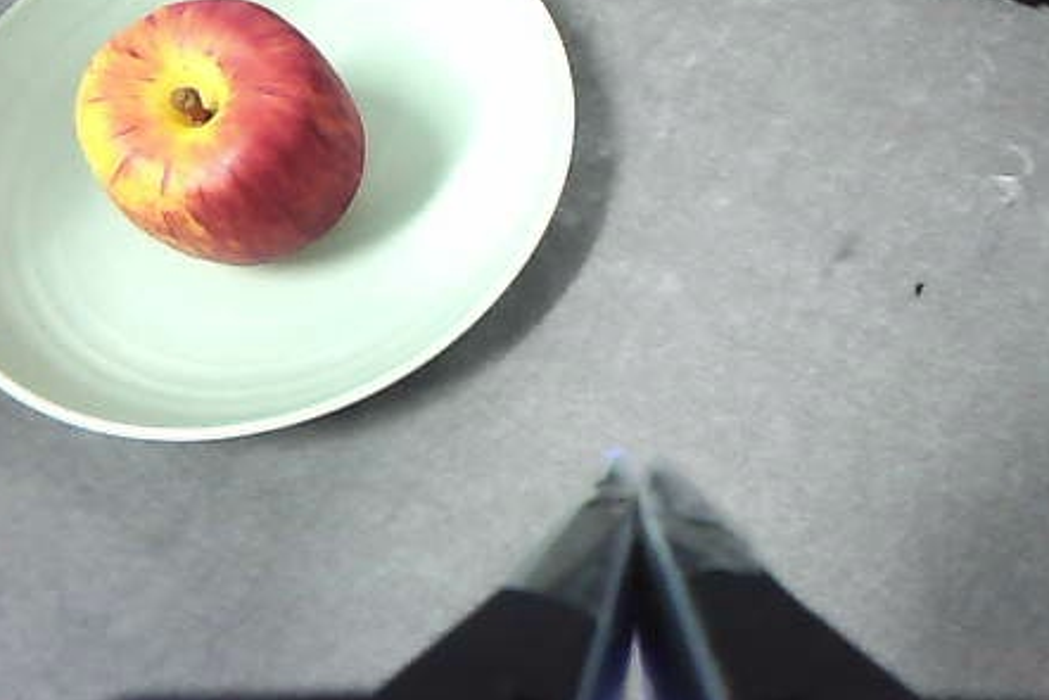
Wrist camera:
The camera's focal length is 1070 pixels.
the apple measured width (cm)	6.4
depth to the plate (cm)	31.5
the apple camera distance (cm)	27.5
